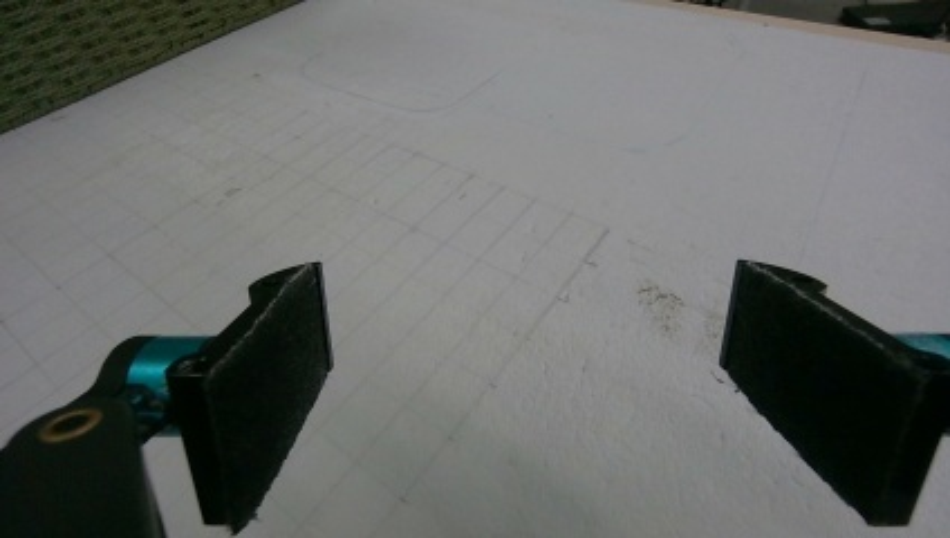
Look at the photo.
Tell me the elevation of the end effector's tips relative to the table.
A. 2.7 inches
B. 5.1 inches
A

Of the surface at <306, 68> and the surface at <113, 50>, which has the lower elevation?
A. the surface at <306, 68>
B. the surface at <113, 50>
A

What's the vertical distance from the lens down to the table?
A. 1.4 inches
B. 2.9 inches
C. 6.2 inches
C

